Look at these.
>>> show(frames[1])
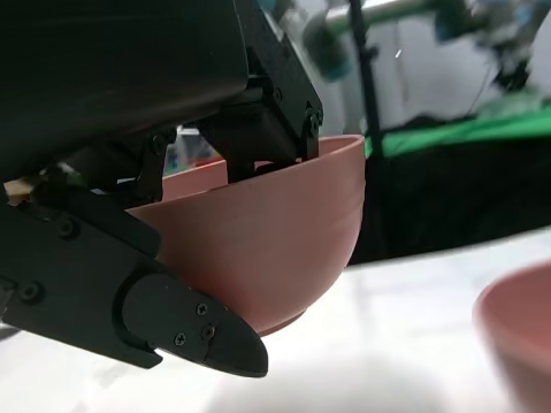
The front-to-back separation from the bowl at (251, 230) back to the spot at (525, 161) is 67.4 centimetres.
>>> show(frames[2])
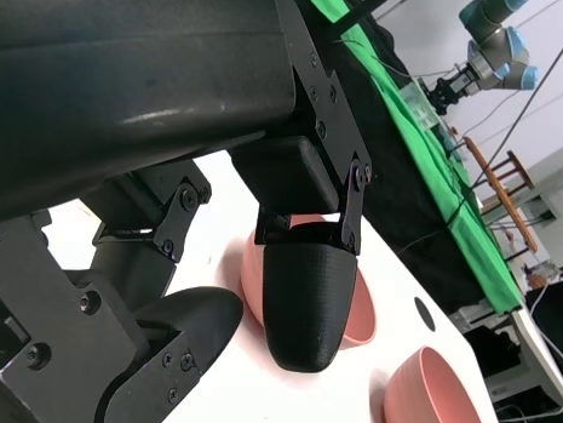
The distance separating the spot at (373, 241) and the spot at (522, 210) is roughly 122.6 centimetres.
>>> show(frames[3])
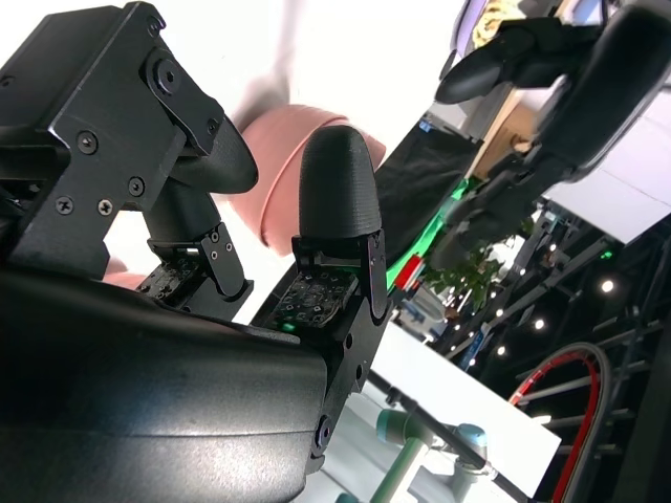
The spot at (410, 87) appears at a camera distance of 65.0 centimetres.
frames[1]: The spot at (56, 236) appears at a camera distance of 8.5 centimetres.
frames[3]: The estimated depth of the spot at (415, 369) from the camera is 208.7 centimetres.
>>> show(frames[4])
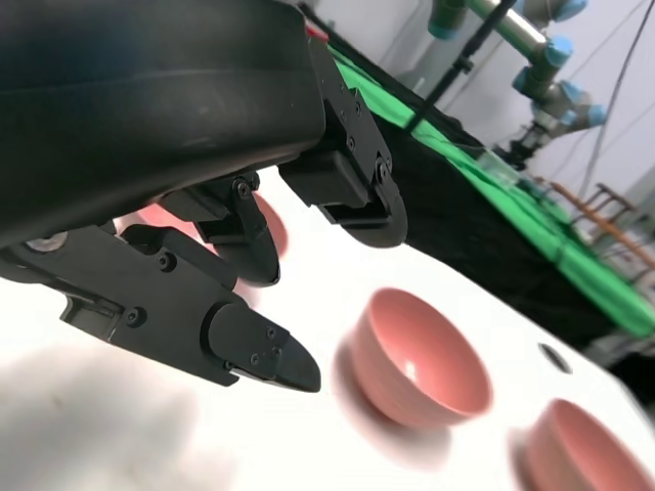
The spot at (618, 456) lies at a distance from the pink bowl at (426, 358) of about 19.9 centimetres.
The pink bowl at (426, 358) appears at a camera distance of 36.1 centimetres.
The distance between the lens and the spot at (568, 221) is 144.2 centimetres.
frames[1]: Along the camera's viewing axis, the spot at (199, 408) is 24.9 centimetres out.
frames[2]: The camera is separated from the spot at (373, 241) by 71.5 centimetres.
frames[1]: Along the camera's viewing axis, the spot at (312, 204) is 13.7 centimetres out.
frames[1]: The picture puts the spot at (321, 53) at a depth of 175.5 centimetres.
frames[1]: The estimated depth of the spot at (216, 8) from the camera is 7.9 centimetres.
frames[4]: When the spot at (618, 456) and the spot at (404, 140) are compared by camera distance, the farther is the spot at (404, 140).
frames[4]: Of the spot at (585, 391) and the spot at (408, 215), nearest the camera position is the spot at (585, 391).
